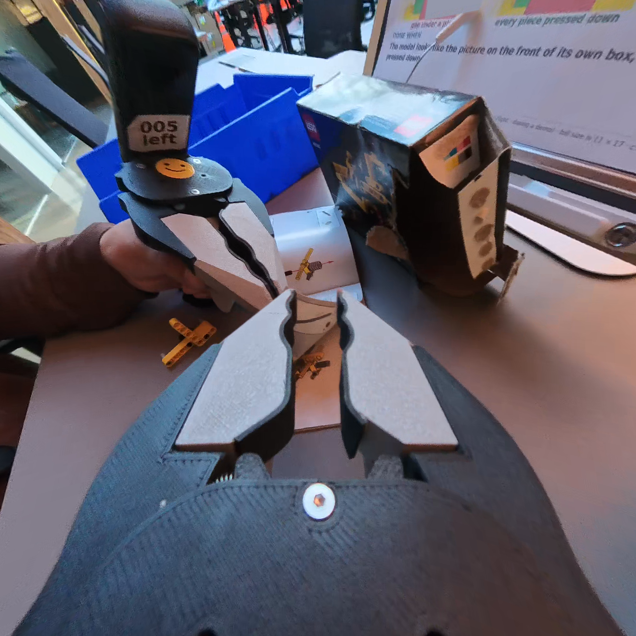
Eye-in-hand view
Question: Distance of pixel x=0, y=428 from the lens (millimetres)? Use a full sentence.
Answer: As far as I can tell, pixel x=0, y=428 is 284 millimetres from the camera.

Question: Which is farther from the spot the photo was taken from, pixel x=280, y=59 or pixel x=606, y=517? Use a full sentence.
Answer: Of pixel x=280, y=59 and pixel x=606, y=517, the more distant from the viewpoint is pixel x=280, y=59.

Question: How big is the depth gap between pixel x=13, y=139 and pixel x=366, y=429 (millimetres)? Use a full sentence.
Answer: Pixel x=13, y=139 sits deeper in the scene than pixel x=366, y=429, by 3234 millimetres.

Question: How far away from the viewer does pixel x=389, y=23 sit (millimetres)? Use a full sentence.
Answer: Pixel x=389, y=23 has a depth from the camera of 230 millimetres.

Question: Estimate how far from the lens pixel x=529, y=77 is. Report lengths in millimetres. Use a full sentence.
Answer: Relative to the camera, pixel x=529, y=77 sits at a depth of 160 millimetres.

